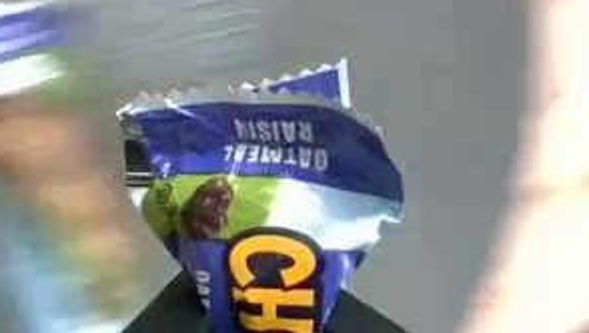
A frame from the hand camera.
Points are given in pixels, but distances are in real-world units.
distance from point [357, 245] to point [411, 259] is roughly 8 in
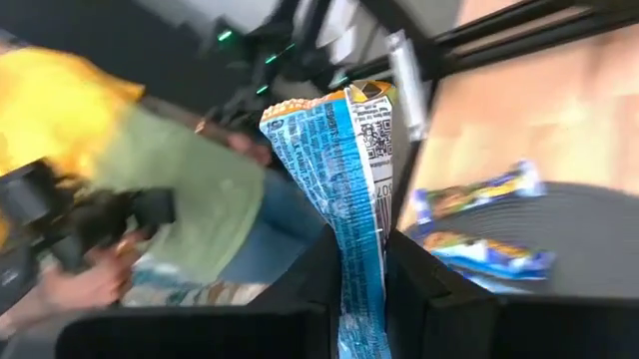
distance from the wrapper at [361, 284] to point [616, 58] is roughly 16 in
